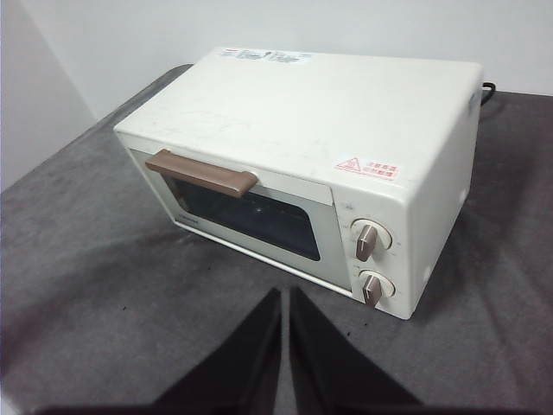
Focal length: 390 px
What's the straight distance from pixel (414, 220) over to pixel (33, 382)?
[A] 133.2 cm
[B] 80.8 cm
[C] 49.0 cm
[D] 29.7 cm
C
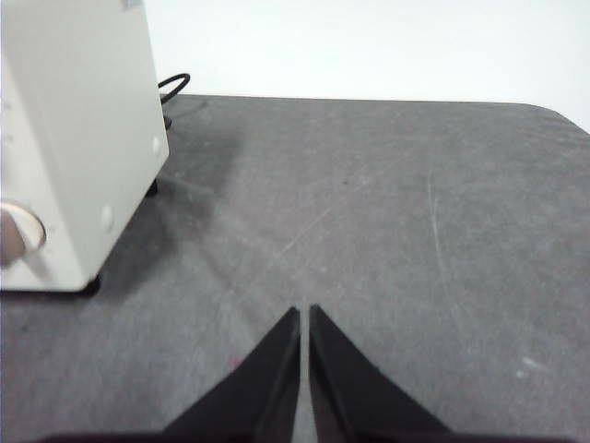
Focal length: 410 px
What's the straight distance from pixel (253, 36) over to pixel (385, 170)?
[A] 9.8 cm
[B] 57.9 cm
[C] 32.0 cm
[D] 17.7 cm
C
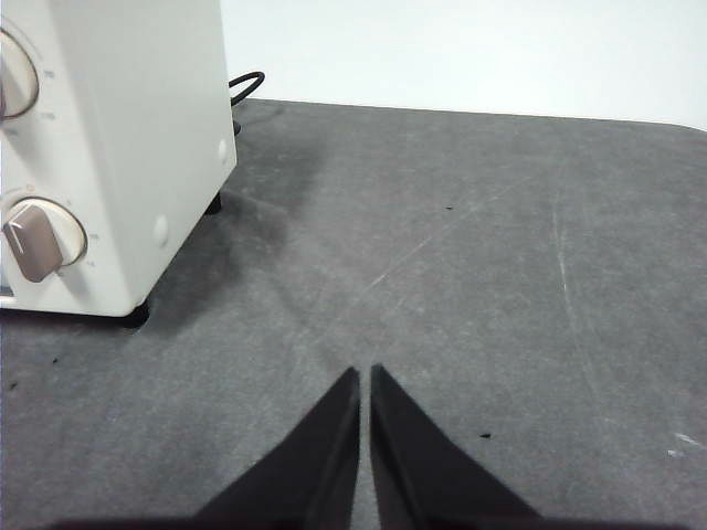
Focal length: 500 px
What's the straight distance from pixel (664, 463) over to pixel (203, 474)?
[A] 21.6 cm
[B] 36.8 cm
A
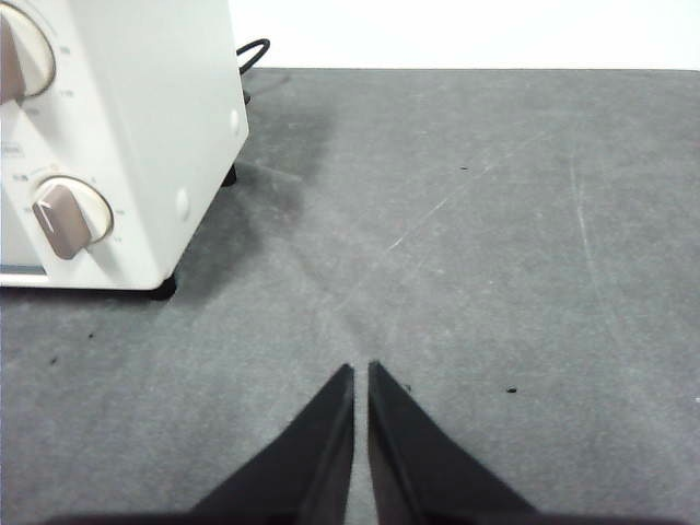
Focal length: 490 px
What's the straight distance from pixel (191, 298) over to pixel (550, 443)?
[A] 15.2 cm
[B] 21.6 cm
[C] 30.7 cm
B
